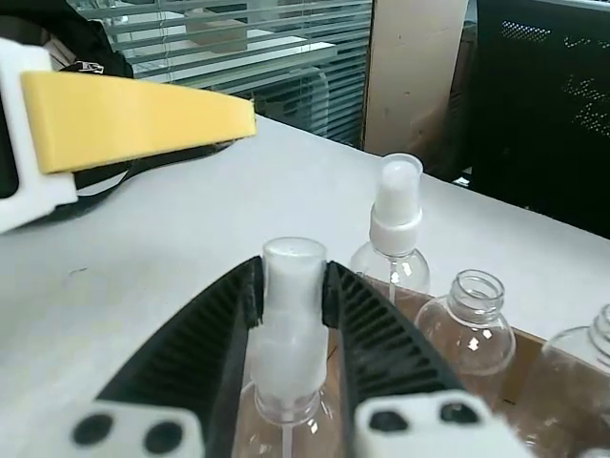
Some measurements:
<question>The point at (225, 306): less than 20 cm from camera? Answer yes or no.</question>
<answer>Yes.</answer>
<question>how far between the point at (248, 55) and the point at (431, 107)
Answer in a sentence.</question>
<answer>The point at (248, 55) and the point at (431, 107) sit about 76.1 cm from each other.</answer>
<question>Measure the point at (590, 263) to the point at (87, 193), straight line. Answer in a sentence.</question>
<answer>The segment joining the point at (590, 263) and the point at (87, 193) has a length of 55.3 cm.</answer>
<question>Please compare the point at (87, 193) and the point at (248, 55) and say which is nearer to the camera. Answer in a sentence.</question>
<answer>Measured from the camera, the closer of the point at (87, 193) and the point at (248, 55) is the point at (87, 193).</answer>
